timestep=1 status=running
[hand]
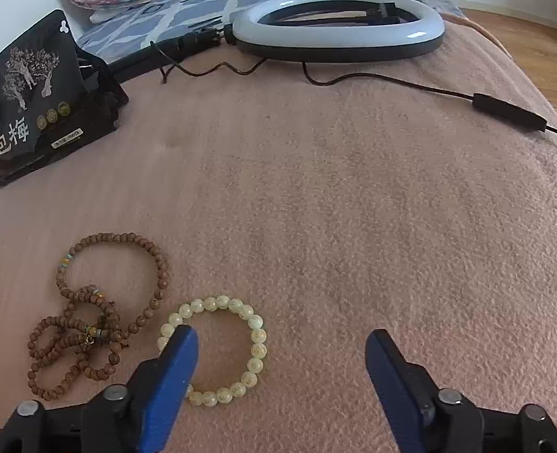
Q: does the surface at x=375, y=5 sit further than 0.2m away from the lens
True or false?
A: true
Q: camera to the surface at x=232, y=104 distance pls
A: around 0.275m
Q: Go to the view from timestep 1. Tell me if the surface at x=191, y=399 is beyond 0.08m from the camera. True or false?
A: true
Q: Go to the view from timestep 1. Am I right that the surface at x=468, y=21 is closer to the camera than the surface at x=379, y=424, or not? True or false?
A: false
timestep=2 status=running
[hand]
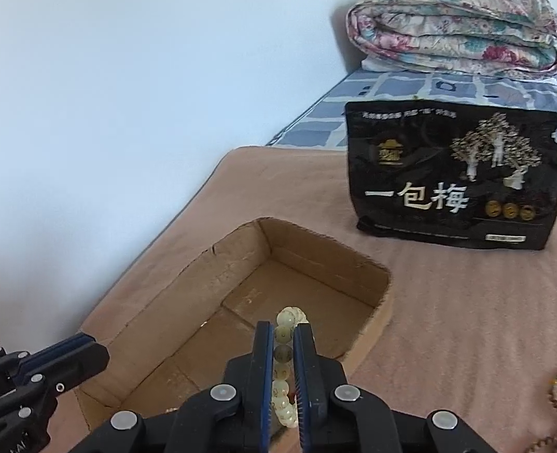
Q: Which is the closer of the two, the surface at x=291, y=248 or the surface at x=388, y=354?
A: the surface at x=388, y=354
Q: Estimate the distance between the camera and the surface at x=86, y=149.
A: around 0.366m
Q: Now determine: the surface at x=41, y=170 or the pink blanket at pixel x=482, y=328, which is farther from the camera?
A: the surface at x=41, y=170
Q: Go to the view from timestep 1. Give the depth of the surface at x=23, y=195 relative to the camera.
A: around 0.286m
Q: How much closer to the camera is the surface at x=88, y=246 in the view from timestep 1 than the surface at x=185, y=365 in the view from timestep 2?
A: 0.070m
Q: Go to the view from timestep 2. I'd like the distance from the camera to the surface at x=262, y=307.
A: around 0.313m
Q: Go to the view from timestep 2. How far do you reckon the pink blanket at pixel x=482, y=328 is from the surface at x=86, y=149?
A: around 0.501m
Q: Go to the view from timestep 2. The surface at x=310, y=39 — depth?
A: around 0.785m
